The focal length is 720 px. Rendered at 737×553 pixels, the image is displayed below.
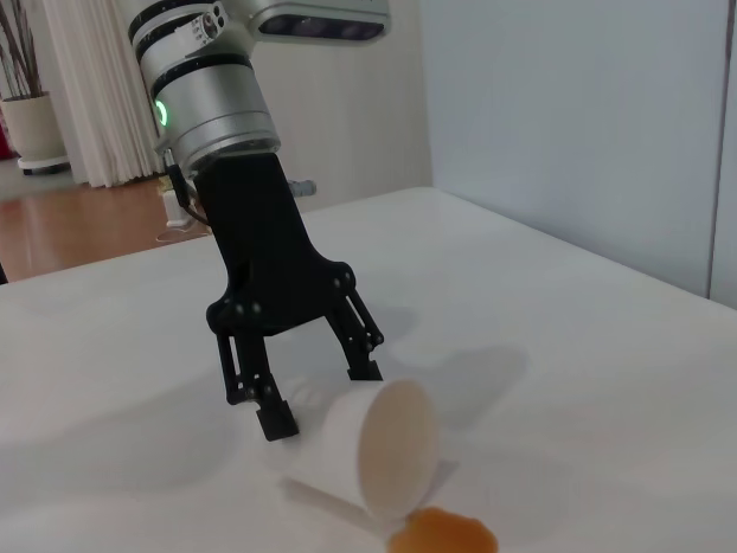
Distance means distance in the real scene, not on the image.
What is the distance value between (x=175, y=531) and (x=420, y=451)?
0.136 metres

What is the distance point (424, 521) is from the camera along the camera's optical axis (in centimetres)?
36.4

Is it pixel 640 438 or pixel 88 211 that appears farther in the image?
pixel 88 211

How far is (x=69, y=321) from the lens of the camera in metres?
0.642

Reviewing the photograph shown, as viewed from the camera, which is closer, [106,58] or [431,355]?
[431,355]

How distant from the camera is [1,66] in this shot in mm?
3655

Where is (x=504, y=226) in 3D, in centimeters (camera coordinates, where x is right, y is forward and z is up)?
(14.5, 76.4, 5.3)

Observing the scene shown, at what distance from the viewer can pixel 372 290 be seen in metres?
0.645

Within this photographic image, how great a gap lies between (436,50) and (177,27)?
0.534m

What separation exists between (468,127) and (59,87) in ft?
10.257

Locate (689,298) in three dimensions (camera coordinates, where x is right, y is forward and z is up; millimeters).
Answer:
(255, 572, -18)

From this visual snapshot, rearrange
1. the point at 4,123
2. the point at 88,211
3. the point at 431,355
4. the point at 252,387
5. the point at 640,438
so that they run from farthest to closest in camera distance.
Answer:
the point at 4,123 > the point at 88,211 > the point at 431,355 > the point at 640,438 > the point at 252,387

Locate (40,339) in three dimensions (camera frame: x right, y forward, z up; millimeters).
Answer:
(-278, 617, -53)

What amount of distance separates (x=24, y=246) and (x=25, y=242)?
53 millimetres

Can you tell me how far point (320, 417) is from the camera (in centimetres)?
37.2

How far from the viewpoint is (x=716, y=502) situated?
1.200 ft

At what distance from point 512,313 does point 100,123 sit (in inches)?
130.82

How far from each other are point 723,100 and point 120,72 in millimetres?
3390

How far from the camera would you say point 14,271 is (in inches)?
103.51

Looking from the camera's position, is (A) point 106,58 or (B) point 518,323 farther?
(A) point 106,58

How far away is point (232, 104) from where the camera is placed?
1.151ft

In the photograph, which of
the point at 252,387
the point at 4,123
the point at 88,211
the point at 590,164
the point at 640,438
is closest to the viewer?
the point at 252,387

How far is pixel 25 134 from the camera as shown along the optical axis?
3665 mm
